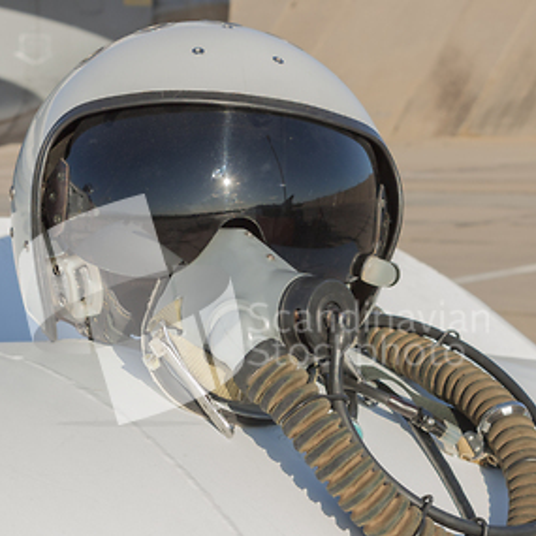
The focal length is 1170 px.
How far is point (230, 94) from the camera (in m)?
0.779
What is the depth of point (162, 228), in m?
0.777
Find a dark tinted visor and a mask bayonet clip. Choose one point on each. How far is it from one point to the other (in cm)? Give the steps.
Dark tinted visor: at (226, 179), depth ~ 77.1 cm
Mask bayonet clip: at (187, 377), depth ~ 71.0 cm
Offset in the image plane ~ 12.9 cm
Depth offset = 77.1 - 71.0 = 6.1 cm
Total distance = sqrt(offset in the image plane**2 + depth offset**2) = sqrt(12.9**2 + 6.1**2) = 14.3 cm
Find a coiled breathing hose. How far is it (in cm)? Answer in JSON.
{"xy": [401, 504], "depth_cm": 64.1}
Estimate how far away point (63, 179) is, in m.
0.818
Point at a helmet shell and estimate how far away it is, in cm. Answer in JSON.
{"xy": [185, 83], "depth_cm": 78.6}
